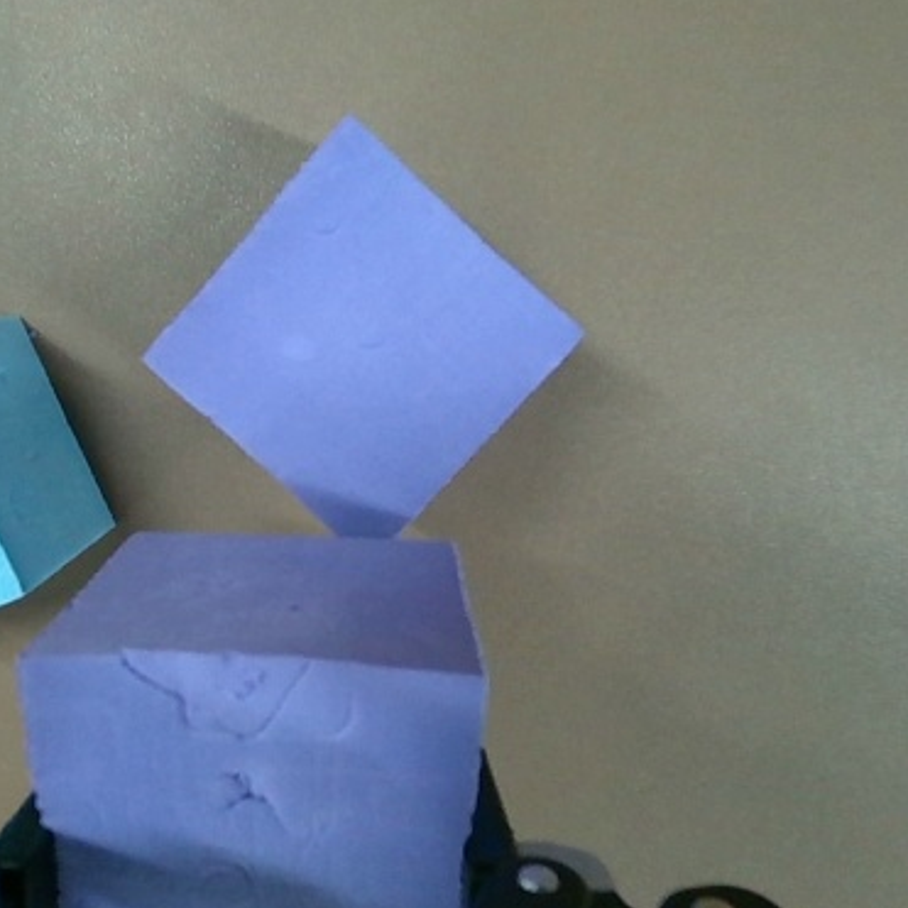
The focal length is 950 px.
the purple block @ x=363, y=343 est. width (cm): 6
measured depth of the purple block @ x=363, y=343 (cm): 18
